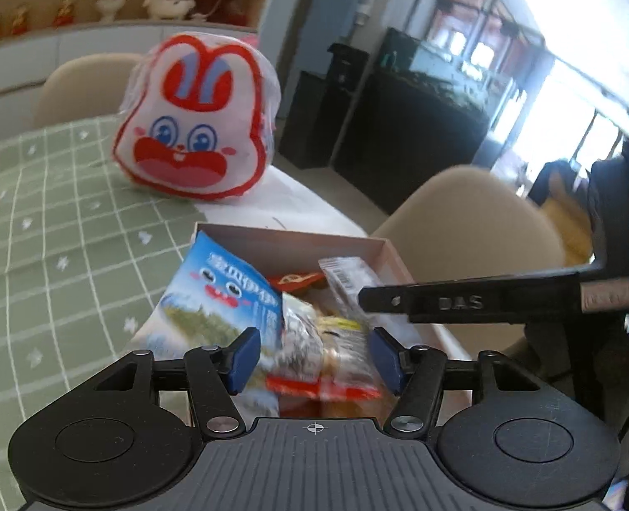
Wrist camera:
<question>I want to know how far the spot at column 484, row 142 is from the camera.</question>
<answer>Approximately 62.2 inches.</answer>
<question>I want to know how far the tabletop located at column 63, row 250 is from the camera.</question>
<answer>Approximately 10.1 inches.</answer>
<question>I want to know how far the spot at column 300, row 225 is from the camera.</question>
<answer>Approximately 15.3 inches.</answer>
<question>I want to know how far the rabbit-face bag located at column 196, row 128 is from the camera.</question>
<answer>Approximately 12.7 inches.</answer>
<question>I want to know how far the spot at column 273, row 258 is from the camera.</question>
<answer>Approximately 11.7 inches.</answer>
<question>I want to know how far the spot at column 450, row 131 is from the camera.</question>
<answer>Approximately 66.2 inches.</answer>
